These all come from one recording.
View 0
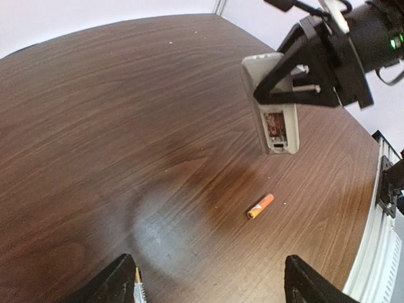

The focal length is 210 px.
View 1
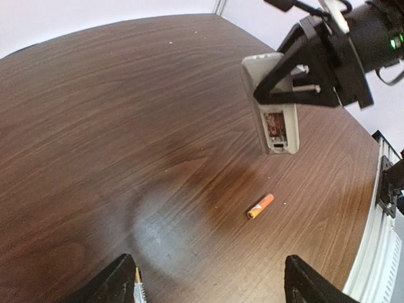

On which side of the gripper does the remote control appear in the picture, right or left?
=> right
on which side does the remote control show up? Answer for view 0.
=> right
